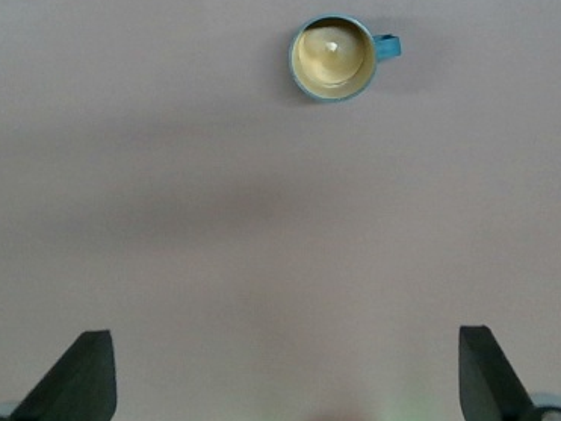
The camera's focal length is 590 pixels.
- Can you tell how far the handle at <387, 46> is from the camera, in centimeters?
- 61.3 centimeters
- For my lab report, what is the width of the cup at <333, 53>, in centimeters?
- 9.1 centimeters
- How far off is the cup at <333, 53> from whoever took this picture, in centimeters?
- 63.7 centimeters
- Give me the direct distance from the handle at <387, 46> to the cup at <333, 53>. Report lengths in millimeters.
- 61 millimeters
